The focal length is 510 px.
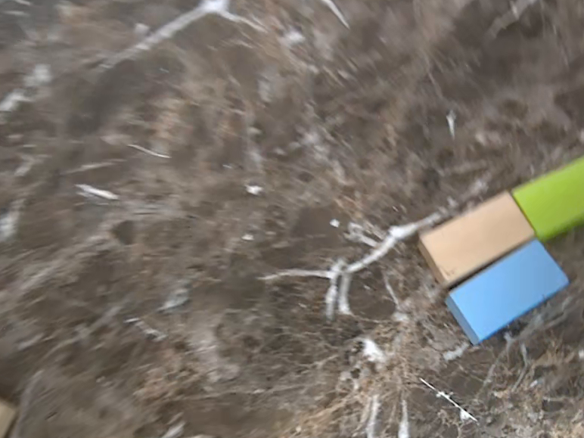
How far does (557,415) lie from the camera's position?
25.9 cm

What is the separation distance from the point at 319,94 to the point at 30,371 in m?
0.245

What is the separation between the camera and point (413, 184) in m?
0.322

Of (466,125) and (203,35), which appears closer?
(466,125)

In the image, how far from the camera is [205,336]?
295 millimetres

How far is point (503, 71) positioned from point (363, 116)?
0.101m

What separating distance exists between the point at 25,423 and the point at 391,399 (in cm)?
20.6

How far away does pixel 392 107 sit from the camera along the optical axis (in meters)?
0.346

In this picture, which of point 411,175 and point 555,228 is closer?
point 555,228

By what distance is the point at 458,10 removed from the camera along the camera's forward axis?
0.374 m

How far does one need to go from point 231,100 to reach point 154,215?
0.303ft

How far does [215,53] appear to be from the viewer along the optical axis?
1.238ft

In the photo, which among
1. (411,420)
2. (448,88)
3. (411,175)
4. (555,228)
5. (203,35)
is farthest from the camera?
(203,35)

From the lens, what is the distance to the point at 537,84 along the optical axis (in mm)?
343

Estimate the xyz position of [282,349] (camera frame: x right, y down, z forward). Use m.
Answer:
(-0.005, 0.071, 0.287)

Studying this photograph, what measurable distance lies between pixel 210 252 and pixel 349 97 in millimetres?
137

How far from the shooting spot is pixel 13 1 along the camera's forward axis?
16.35 inches

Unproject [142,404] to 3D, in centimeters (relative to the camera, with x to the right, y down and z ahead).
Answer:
(-8.4, 9.9, 28.2)

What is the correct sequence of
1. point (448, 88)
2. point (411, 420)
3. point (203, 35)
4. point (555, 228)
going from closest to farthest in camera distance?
point (411, 420), point (555, 228), point (448, 88), point (203, 35)

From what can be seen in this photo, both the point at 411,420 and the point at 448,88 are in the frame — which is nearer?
the point at 411,420

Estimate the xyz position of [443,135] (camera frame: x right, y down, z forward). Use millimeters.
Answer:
(100, -50, 334)

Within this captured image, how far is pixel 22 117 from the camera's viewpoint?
14.56 inches

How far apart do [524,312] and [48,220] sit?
295mm
